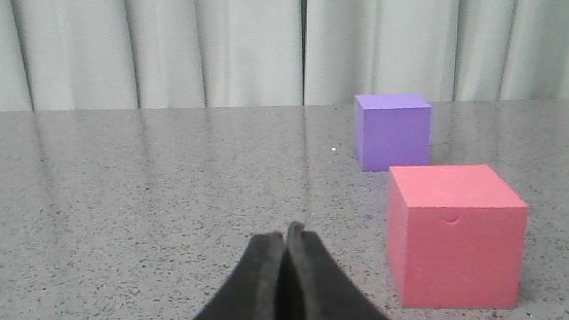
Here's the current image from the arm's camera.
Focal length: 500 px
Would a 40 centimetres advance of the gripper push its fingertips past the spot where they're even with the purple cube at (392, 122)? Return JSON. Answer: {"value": true}
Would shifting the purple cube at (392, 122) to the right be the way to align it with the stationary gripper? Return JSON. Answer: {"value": false}
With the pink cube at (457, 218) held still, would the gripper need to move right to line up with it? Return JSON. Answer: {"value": true}
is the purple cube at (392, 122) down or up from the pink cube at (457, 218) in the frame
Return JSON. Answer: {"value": "up"}
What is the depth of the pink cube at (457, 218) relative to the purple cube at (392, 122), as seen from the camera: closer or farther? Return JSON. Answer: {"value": "closer"}
